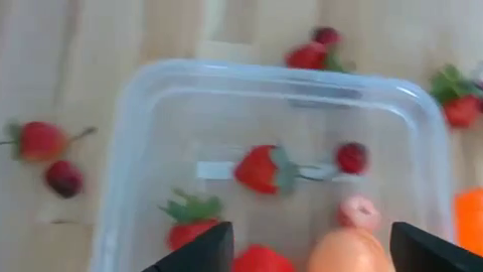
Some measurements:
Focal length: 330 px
Query: What is the distance between the camera and the strawberry at x=463, y=107?
a: 47.8cm b: 23.4cm
Result: b
Query: lateral delta fingertips to the red fruit at x=64, y=180
a: 15.1cm right b: 15.1cm left
Result: b
Query: vertical gripper-frame offset to the strawberry at x=463, y=107?
a: 2.2cm up b: 2.2cm down
Result: a
Query: What side-to-side motion aligns the claw with the strawberry at x=463, y=107?
a: 11.2cm left b: 11.2cm right
Result: b
Query: Tell me the along-axis distance from the gripper's tips to the red fruit at x=64, y=180.
a: 2.7cm b: 5.0cm c: 1.5cm d: 9.3cm
Result: d
